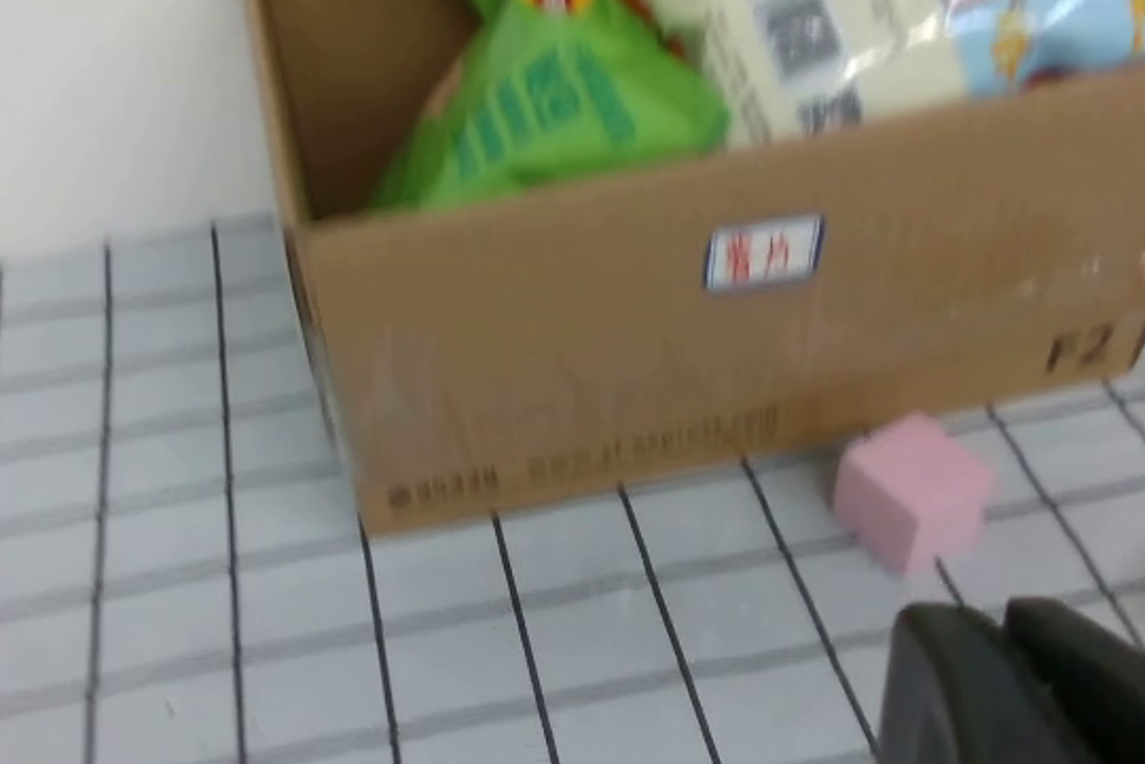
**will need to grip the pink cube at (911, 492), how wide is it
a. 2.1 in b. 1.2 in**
a

